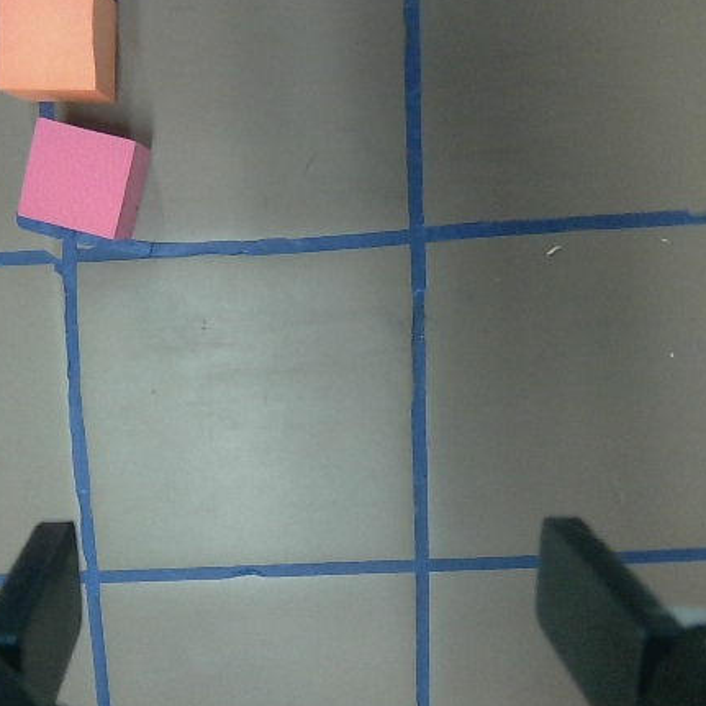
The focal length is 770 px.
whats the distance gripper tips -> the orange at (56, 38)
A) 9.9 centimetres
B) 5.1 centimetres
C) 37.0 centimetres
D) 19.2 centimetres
C
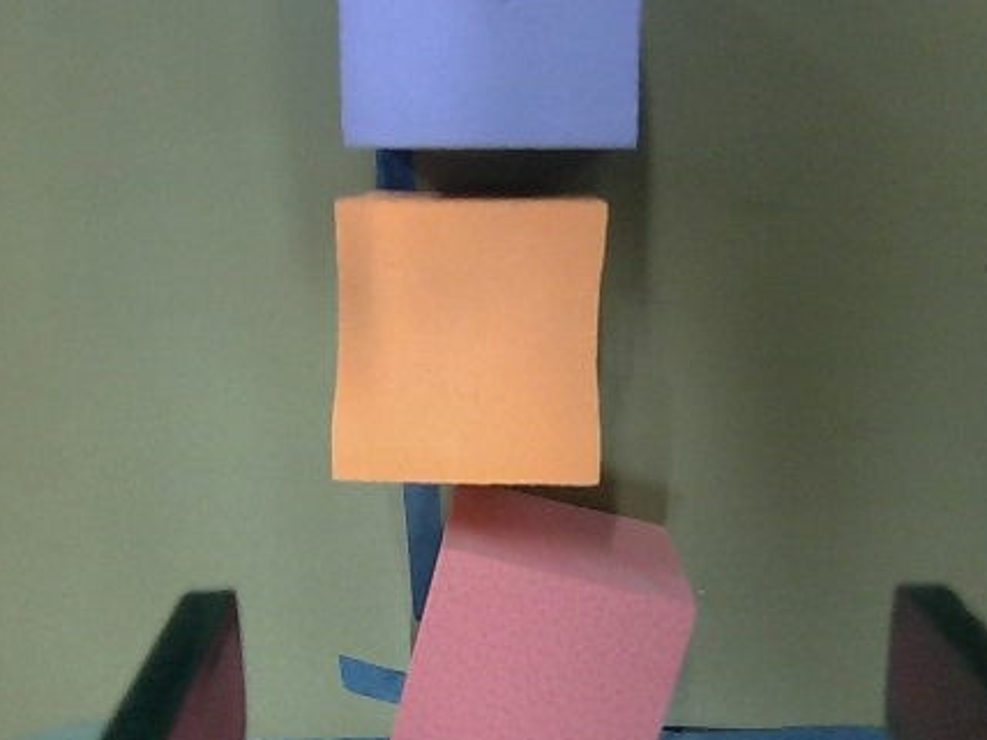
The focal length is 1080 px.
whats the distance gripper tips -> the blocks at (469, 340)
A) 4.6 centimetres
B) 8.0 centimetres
B
